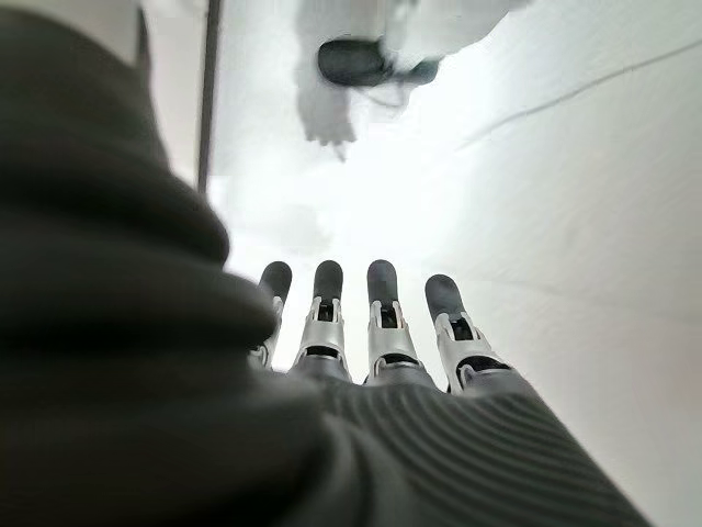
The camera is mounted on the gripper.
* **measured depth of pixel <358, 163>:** 542 mm.
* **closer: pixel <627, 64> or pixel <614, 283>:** Pixel <627, 64>.
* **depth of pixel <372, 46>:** 464 mm.
